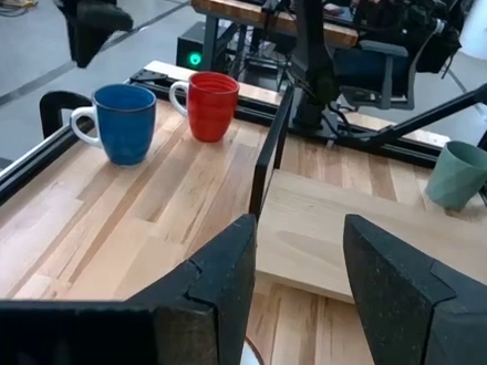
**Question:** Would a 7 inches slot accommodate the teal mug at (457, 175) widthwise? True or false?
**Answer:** true

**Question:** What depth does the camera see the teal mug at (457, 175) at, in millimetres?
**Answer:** Looking through the camera, the teal mug at (457, 175) is about 600 millimetres away.

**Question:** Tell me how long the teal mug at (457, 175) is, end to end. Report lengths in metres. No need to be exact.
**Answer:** At full length, the teal mug at (457, 175) measures close to 0.12 metres.

